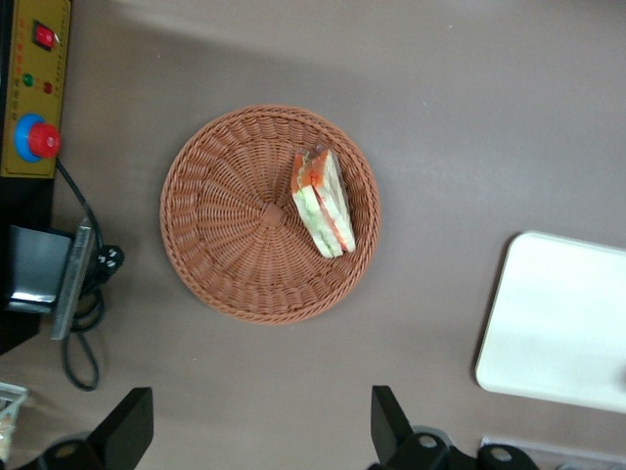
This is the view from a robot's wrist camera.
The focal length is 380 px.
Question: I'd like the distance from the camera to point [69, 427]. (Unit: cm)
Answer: Its depth is about 57.8 centimetres.

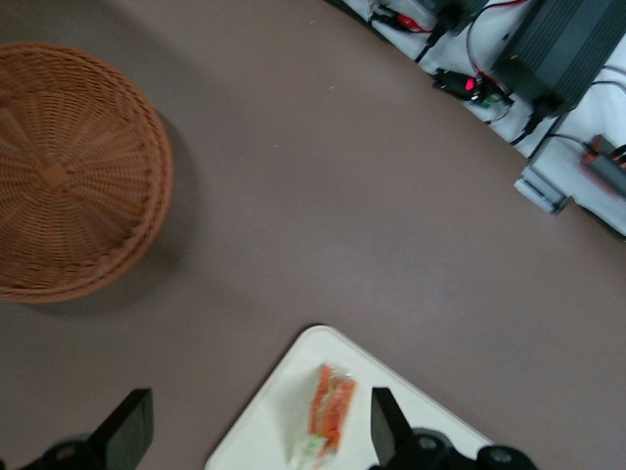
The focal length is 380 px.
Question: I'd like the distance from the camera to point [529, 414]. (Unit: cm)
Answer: Its depth is about 55.6 centimetres.

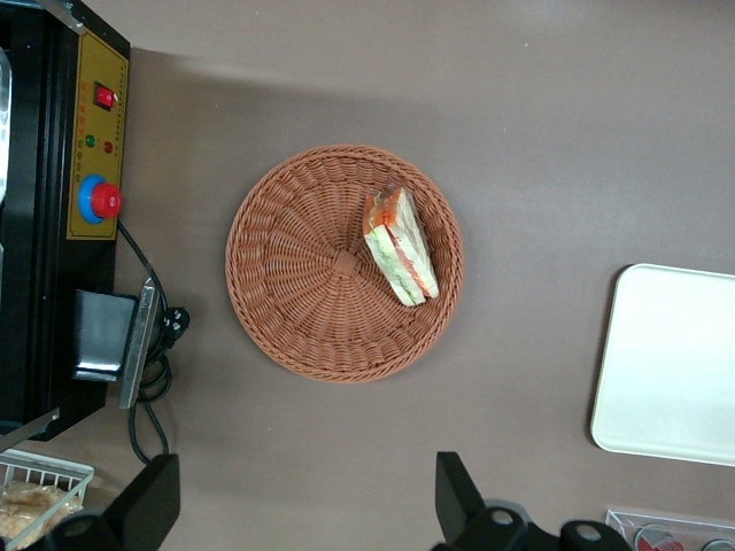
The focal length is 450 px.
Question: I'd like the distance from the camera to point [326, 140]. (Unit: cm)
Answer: Its depth is about 58.2 centimetres.

